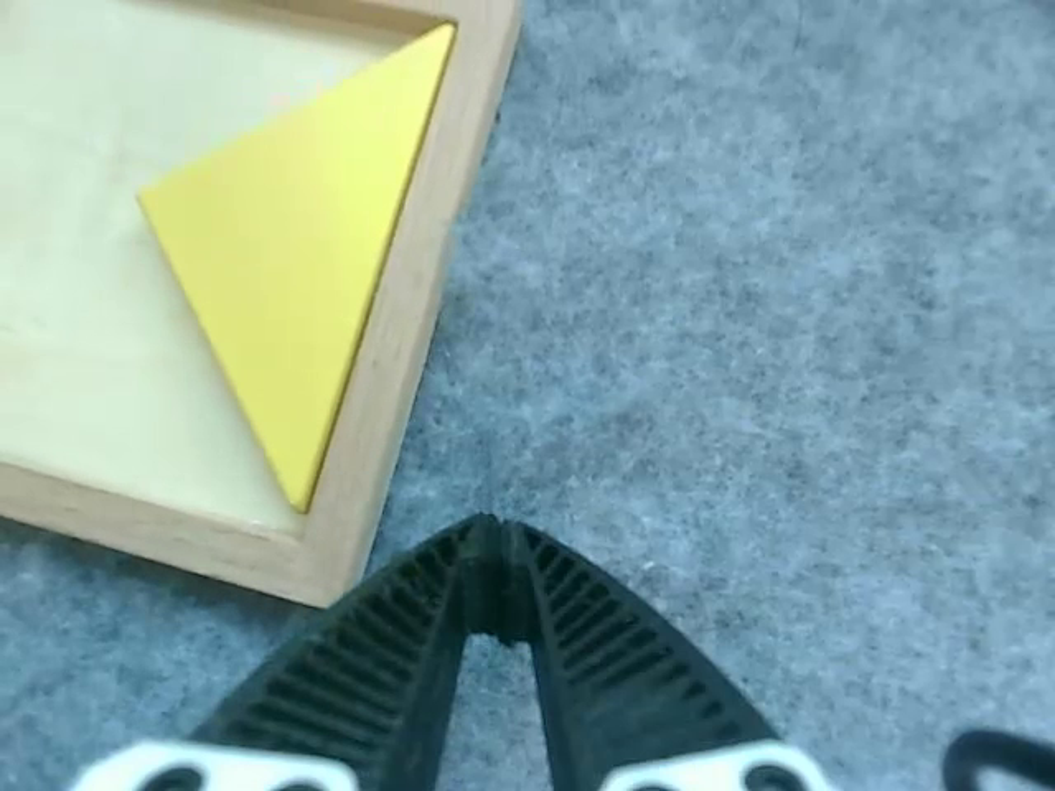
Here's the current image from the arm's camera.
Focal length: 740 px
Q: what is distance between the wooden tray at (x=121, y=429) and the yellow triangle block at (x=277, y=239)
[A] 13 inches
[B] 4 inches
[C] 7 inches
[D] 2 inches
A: [D]
